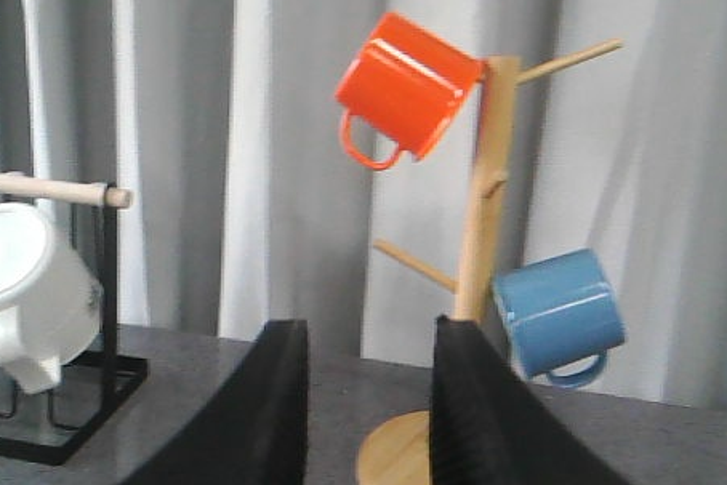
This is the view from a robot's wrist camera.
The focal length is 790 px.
(1) In this image, is the cup at column 556, row 301 narrower than 3cm? Yes or no?
Solution: no
(2) Give me the range from the camera to the cup at column 556, row 301. I need it in centimeters. Just the number.
Solution: 48.7
